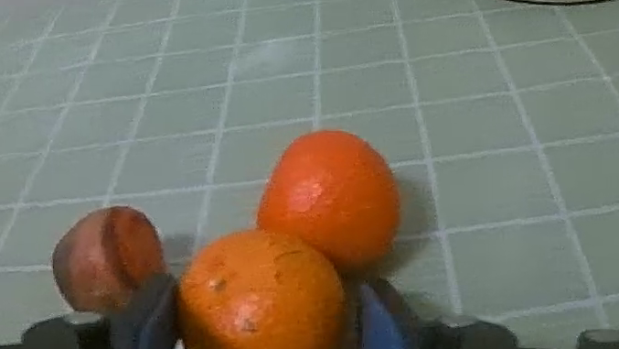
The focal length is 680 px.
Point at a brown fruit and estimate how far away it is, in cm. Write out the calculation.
Location: (112, 250)
Edge pixels: (63, 296), (150, 220)
Span in pixels = sqrt((150 - 63)^2 + (296 - 220)^2) = 116 px
True span ≈ 3.2 cm
Depth = focal length * true span / span in pixels = 680 * 3.2 / 116 = 18.8 cm
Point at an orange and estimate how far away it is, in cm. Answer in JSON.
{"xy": [264, 308], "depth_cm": 13.7}
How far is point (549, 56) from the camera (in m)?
0.255
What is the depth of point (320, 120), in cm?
24.9
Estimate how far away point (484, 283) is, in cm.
17.1
